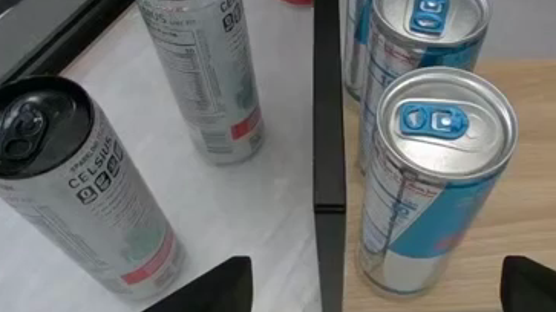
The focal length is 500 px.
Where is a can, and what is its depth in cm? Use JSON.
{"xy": [45, 155], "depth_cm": 20.0}
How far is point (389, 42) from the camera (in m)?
0.210
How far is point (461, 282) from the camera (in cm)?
28.6
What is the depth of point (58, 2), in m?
1.663
